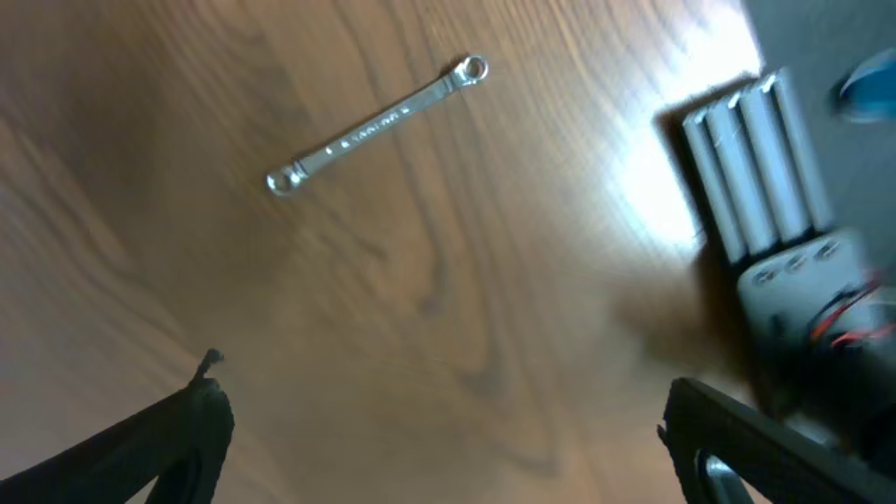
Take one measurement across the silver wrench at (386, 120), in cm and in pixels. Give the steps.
Actual span ≈ 16.7 cm
Edges: (271, 188), (486, 62)
Span in pixels = √((486 - 271)² + (188 - 62)²) = 249 px
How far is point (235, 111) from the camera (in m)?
0.305
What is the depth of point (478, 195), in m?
0.310
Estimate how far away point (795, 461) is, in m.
0.065
